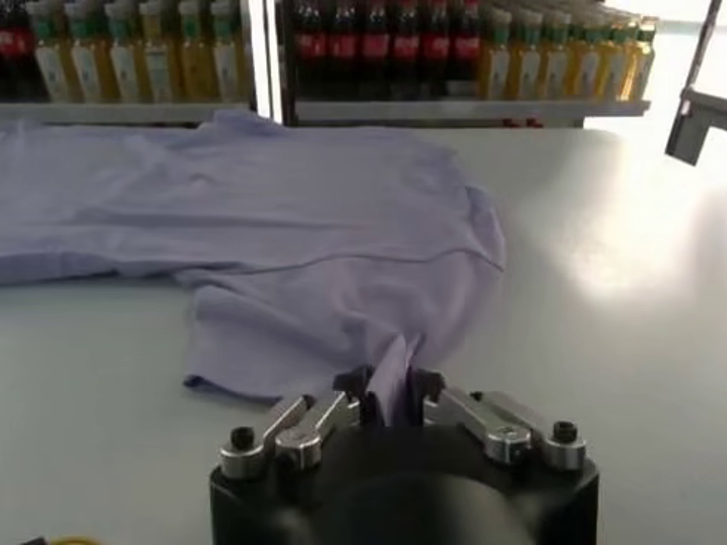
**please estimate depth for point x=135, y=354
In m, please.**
0.251 m from the camera.

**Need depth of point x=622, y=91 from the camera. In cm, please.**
119.0 cm.

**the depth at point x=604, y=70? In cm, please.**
Around 116.0 cm.

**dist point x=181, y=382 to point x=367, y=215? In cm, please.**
Close to 20.9 cm.

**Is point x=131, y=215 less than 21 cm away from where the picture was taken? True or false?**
false

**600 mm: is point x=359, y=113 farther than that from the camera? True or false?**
true

